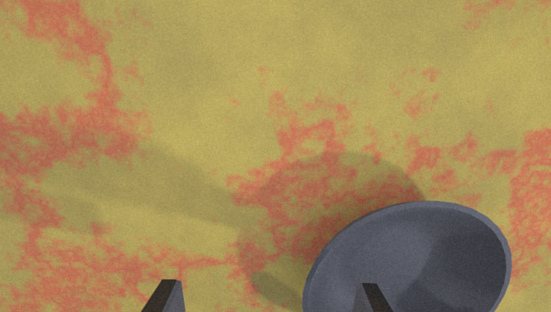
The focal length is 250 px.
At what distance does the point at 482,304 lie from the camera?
5.61 inches

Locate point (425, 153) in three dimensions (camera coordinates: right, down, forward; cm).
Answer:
(8.3, -0.1, 13.8)

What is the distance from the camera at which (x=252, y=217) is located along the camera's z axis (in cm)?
14.4

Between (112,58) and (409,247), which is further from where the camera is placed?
(409,247)

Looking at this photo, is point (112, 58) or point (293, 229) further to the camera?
point (293, 229)

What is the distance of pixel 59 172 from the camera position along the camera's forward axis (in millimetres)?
129

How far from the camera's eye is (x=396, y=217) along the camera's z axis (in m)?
0.14

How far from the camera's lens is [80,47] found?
0.368ft

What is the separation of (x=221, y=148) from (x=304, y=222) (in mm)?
65

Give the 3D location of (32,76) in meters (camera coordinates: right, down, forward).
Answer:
(-0.113, -0.037, 0.115)

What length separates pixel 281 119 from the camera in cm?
12.7

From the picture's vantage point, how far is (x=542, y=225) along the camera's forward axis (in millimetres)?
158

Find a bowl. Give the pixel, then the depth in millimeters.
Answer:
[413, 271], 158 millimeters

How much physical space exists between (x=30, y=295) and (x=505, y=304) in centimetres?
32.4

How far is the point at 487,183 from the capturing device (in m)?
0.15

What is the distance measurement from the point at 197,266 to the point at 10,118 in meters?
0.12

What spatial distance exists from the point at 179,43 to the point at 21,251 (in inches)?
6.01
